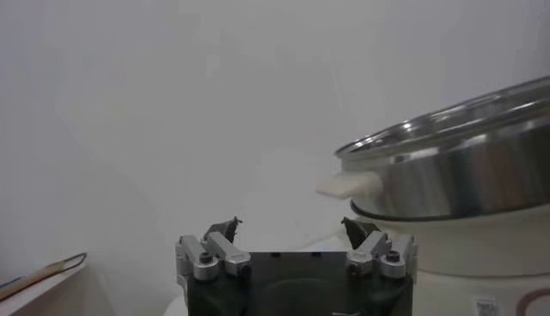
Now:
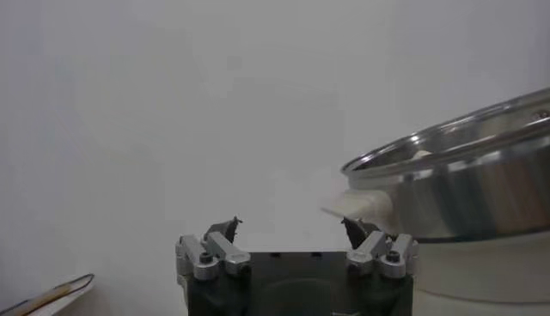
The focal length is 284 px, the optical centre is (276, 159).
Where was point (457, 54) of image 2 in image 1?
[452, 45]
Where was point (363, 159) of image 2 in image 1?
[356, 144]
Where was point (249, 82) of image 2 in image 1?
[245, 65]
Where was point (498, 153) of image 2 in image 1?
[484, 136]
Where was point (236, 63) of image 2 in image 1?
[233, 46]
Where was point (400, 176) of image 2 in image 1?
[392, 158]
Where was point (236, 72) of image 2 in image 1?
[233, 55]
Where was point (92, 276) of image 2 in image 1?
[85, 255]
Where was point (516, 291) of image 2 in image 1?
[493, 265]
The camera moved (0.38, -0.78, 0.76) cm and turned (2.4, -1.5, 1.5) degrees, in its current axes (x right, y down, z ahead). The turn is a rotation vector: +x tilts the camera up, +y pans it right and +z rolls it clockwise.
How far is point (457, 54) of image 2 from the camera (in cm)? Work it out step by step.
In image 1: (452, 45)
Lens distortion: small
With the camera's turn undone = (452, 45) rotated by (-2.4, 1.5, -1.5) degrees = (457, 52)
Shift in y = 52 - 54 = -2 px, too small to triangulate
Depth by eye ~ 68.1 cm
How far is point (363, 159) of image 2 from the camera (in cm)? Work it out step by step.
In image 1: (356, 144)
Lens distortion: small
With the camera's turn undone = (356, 144) rotated by (-2.4, 1.5, -1.5) degrees = (364, 154)
Shift in y = 154 - 159 = -5 px, too small to triangulate
Depth by eye ~ 40.8 cm
